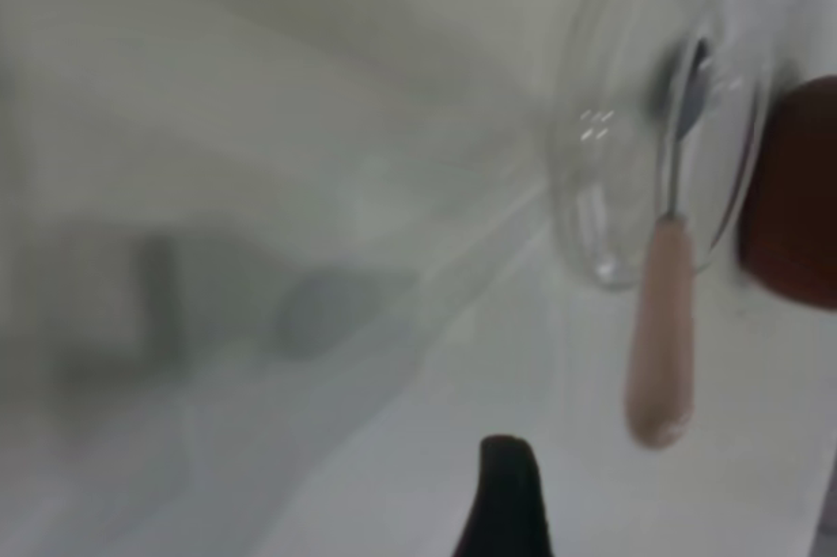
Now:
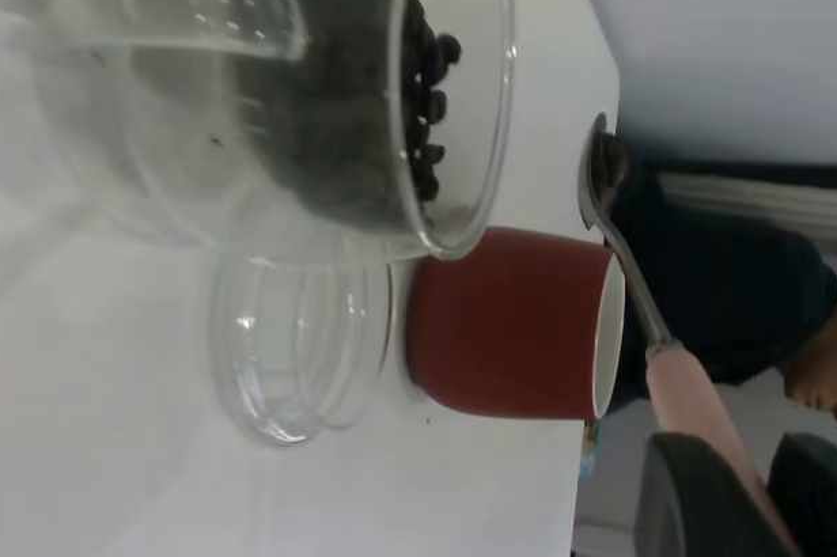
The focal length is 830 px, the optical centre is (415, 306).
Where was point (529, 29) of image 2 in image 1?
out of view
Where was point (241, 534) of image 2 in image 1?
[565, 360]
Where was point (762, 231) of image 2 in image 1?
out of view
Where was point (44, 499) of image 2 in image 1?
[411, 226]
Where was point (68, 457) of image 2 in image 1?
[438, 187]
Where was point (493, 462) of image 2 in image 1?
[785, 392]
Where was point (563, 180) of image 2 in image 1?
out of view
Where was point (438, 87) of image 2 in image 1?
out of view
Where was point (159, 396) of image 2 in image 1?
[523, 155]
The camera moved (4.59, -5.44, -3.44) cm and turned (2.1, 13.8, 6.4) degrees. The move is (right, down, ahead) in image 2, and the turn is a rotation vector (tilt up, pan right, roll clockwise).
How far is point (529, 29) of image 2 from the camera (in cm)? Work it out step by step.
In image 1: out of view, so can't triangulate
Depth by eye: about 56.8 cm
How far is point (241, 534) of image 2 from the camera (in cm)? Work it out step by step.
In image 1: (565, 360)
Lens distortion: small
With the camera's turn undone = (565, 360) rotated by (-2.1, -13.8, -6.4) degrees = (371, 384)
Parallax in y = 384 - 534 = -150 px
Pixels from centre = 384 - 306 = 78 px
Depth = (focal length * move down - pixels from centre * move ahead) / parallax = (830 * (-5.44) - 78 * (-3.44)) / (-150) = (-4515.2 - (-268.32)) / (-150) = -4246.88 / (-150) = 28.3 cm
